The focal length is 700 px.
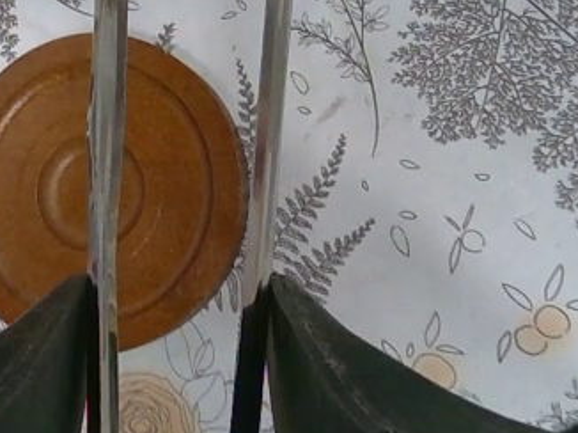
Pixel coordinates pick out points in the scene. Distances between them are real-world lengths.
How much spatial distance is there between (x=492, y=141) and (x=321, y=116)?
0.052 m

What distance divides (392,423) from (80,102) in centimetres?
18.7

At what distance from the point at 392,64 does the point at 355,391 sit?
0.507 feet

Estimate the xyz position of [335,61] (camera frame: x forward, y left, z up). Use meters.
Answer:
(0.228, -0.015, 0.050)

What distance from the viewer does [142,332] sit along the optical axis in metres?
0.226

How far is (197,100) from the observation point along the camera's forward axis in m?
0.223

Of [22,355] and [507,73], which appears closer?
[22,355]

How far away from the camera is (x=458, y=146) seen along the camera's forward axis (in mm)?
221

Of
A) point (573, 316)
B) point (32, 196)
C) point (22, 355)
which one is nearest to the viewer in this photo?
point (22, 355)

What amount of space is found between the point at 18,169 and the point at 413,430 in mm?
198

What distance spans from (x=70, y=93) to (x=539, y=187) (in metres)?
0.153

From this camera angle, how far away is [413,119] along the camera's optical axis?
8.79 inches

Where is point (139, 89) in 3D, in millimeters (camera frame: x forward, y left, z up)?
(228, 50, 42)

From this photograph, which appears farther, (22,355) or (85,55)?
(85,55)

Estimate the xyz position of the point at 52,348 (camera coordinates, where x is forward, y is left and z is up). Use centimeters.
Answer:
(10.0, 3.5, -2.0)

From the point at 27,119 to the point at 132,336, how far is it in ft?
0.277

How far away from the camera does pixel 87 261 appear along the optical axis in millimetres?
231

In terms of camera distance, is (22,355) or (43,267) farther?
(43,267)

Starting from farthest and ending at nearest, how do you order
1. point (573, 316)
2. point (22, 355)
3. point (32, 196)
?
point (32, 196), point (573, 316), point (22, 355)

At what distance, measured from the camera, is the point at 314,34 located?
22.9cm

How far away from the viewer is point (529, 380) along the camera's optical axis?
0.709ft

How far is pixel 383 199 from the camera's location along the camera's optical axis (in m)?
0.224

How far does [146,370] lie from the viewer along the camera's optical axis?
0.237m
